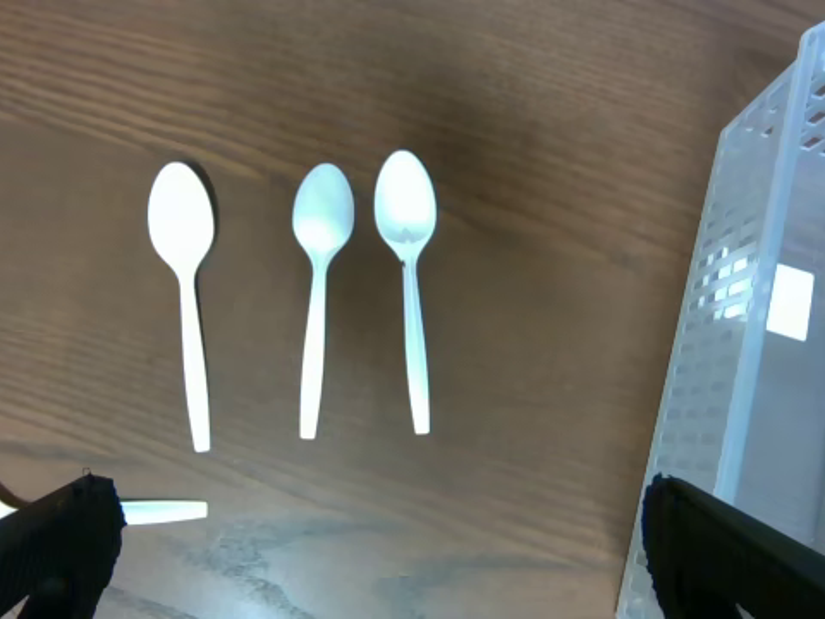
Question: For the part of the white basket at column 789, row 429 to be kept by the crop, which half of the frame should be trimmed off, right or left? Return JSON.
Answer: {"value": "left"}

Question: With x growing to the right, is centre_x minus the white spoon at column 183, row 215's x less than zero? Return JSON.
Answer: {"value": "no"}

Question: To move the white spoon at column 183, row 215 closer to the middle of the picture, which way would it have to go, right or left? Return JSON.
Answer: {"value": "right"}

